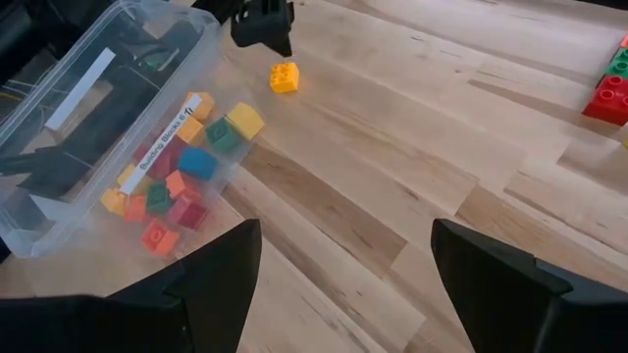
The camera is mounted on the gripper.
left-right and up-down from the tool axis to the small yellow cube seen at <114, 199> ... 19.6cm left and 6.4cm down.
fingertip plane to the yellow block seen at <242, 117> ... 28.6cm.
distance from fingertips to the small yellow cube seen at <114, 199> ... 26.3cm.
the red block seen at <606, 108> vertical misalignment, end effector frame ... 1.5cm up.
